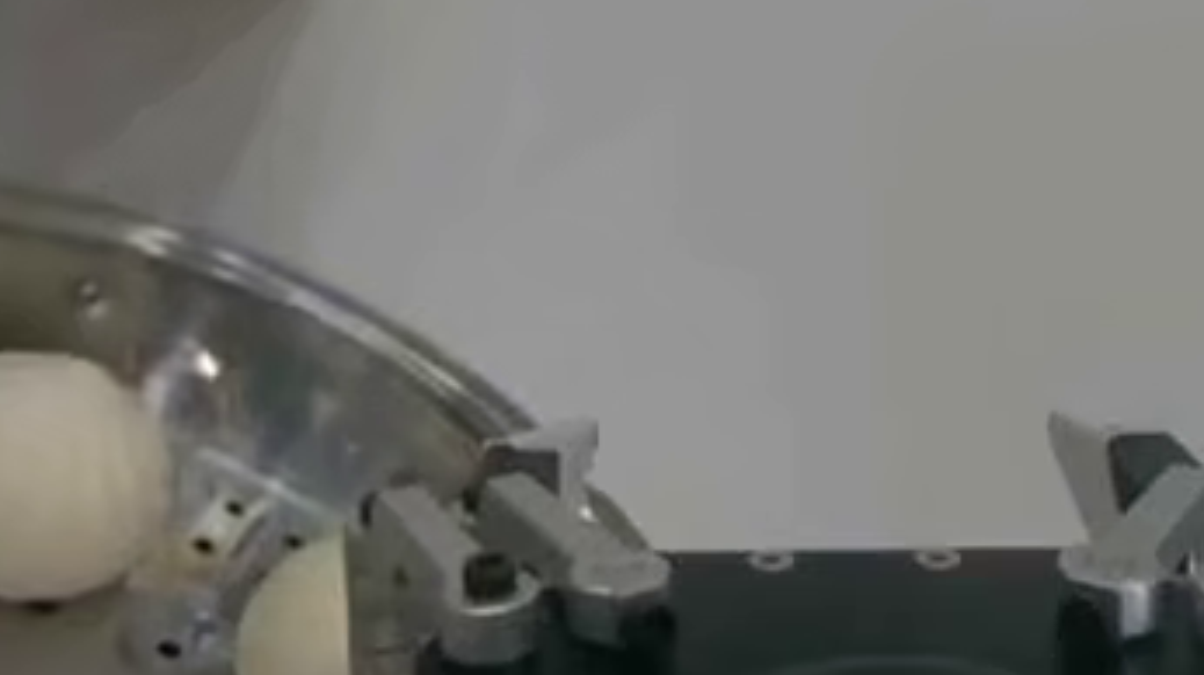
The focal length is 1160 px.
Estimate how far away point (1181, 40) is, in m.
0.536
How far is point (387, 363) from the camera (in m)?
0.383
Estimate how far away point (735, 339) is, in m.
0.643
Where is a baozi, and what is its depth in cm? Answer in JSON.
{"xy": [5, 467], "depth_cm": 29.9}
